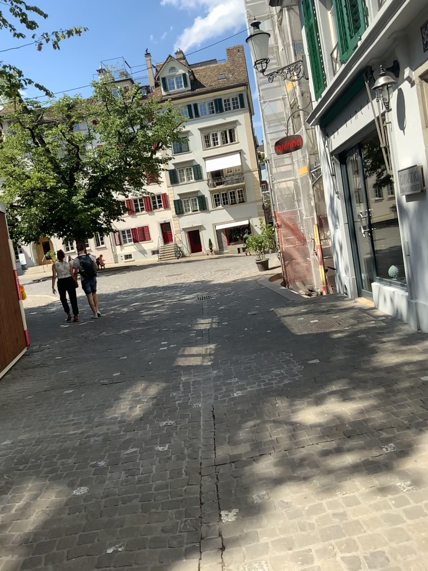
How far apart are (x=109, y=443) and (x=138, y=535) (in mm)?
1247

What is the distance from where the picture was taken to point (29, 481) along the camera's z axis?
10.4 ft

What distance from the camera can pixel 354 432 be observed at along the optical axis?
121 inches

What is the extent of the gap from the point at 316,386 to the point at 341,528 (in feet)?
6.38

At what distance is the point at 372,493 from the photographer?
2385 mm

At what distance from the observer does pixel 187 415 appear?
3.98 m

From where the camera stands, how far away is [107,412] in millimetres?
4262

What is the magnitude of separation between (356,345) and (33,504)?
3409 millimetres

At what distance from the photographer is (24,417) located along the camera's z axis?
14.5 feet

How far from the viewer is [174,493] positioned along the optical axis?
2.77 m

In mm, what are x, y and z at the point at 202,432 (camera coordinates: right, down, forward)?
(-90, 1118, 3580)

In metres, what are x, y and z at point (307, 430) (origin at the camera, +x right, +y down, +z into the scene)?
(0.63, 1.00, 3.25)

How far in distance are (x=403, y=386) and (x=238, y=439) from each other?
1.35m

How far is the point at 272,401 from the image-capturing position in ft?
12.9

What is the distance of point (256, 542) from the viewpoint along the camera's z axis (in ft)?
7.21

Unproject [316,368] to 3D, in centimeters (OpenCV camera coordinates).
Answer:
(97, 80, 455)
